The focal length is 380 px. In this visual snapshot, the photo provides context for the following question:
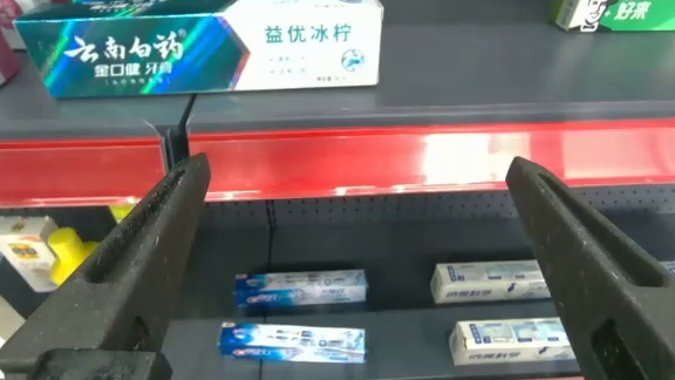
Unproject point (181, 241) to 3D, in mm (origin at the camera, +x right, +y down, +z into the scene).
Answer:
(-42, 14, 103)

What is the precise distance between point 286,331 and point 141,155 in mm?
350

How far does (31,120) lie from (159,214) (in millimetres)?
172

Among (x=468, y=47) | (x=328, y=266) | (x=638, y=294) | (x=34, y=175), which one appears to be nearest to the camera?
(x=638, y=294)

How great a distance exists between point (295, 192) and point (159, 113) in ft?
0.293

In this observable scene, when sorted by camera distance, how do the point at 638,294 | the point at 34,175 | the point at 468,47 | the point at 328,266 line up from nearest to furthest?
the point at 638,294
the point at 34,175
the point at 468,47
the point at 328,266

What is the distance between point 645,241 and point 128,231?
83.5cm

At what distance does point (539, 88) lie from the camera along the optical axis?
0.246m

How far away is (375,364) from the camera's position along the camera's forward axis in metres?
0.512

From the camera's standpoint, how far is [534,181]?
4.47 inches

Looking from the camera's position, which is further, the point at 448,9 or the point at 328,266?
the point at 328,266

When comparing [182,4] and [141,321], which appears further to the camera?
[182,4]

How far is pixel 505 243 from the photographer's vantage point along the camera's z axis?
26.50 inches

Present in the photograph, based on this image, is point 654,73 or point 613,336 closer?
point 613,336

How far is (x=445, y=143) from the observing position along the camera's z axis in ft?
0.735

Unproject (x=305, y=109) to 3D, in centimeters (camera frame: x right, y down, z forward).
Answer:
(-1.8, -4.5, 21.7)

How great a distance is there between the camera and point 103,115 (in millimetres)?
212

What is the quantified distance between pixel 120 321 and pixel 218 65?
178 mm

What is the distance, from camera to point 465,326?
1.681ft

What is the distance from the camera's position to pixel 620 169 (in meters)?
0.243

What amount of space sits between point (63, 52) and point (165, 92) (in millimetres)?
56

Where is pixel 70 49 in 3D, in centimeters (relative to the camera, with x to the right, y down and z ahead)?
(-14.7, -7.8, 20.7)

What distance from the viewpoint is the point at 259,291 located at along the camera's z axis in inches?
21.03
